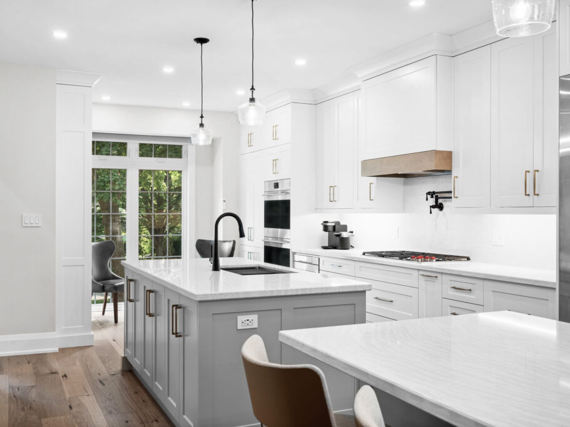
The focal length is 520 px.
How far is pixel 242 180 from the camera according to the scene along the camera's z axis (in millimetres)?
6955

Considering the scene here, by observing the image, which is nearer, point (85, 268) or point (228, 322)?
point (228, 322)

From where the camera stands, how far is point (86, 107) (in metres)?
5.04

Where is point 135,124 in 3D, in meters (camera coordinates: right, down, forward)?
(-1.88, -1.13, 6.56)

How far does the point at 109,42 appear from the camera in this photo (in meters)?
4.17

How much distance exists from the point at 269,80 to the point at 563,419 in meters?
4.81

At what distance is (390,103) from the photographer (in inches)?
179

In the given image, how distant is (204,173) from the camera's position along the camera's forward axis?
7.29 metres

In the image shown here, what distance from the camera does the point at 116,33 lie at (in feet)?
13.0

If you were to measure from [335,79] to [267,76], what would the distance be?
0.71 meters

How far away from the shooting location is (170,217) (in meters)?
7.19

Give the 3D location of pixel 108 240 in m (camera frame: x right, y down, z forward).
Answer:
(-2.27, 0.35, 6.70)

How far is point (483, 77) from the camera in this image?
12.5 ft

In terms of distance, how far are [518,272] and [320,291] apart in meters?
1.57

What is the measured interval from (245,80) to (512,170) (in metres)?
2.85

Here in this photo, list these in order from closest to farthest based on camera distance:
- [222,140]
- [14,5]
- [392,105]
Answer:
[14,5]
[392,105]
[222,140]

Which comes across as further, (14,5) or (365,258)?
(365,258)

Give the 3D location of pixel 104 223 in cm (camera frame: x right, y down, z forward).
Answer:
(-235, 13, 678)

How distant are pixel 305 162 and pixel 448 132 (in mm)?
2078

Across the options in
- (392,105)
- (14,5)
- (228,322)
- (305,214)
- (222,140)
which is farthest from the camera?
(222,140)

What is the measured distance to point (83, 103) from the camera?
5027 mm

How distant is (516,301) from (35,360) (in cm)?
384

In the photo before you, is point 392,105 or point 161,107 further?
point 161,107
